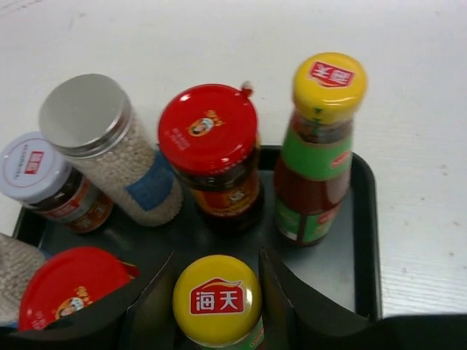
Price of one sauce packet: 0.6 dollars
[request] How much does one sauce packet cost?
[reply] 0.6 dollars
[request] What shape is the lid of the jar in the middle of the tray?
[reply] The lid is round.
[request] To pick up the red-lidded jar seen at (210, 153), how wide is it across? Give it in mm.
[reply] 60 millimeters
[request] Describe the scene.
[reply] Several bottles, jars and shakers of what look like sauces and seasonings stand together in a dark tray on a pale surface. The dark fingers of a gripper reach in from the bottom edge, on either side of a yellow-capped bottle.
[request] Looking at this photo, is the red-lidded jar seen at (210, 153) or the green yellow-capped bottle seen at (215, 306) farther from where the picture was taken?
[reply] the red-lidded jar
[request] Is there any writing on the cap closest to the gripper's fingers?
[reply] Yes, there are Chinese characters on that cap.
